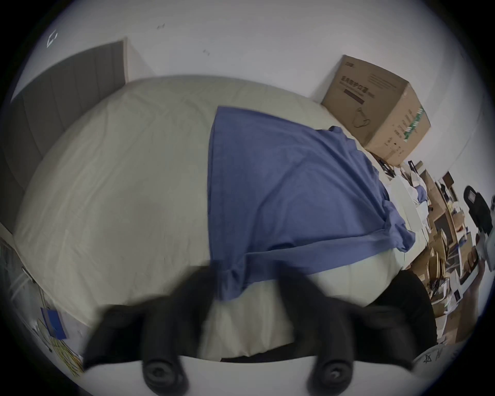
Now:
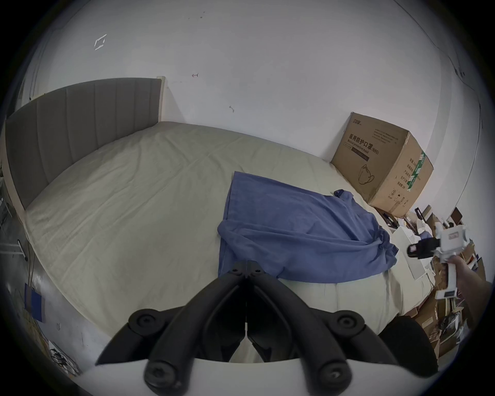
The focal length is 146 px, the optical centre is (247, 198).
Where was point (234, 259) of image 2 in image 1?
[229, 212]
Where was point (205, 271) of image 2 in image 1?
[195, 235]
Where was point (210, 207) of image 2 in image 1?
[191, 154]
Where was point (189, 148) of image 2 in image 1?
[160, 98]
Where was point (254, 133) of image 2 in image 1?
[234, 75]
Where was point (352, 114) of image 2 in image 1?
[344, 56]
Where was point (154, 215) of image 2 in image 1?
[126, 178]
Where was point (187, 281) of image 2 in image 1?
[175, 251]
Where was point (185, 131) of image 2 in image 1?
[156, 84]
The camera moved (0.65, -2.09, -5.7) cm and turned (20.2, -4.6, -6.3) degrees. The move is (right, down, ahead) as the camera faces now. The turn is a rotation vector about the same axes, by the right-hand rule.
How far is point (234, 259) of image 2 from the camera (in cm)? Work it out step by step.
Match in image 1: (229, 212)
Lens distortion: small
Corrected for the turn = (229, 212) rotated by (-20.2, 4.6, 6.3) degrees = (235, 266)
Parallax in y = 266 - 259 = 7 px, too small to triangulate
Depth by eye ≈ 25.1 cm
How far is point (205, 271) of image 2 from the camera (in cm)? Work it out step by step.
Match in image 1: (195, 235)
Lens distortion: too large to triangulate
Depth by eye ≈ 22.2 cm
